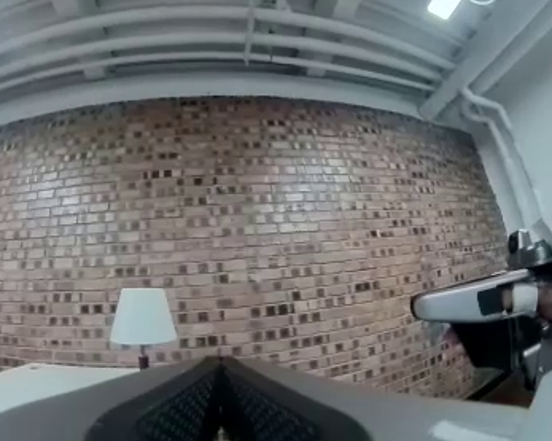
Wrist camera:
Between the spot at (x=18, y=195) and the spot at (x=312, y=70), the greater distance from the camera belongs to the spot at (x=312, y=70).
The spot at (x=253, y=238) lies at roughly 1.27 meters from the camera.
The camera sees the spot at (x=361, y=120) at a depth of 1.86 meters.
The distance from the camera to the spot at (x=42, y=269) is 0.87 meters.
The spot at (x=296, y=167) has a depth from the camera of 1.51 meters.
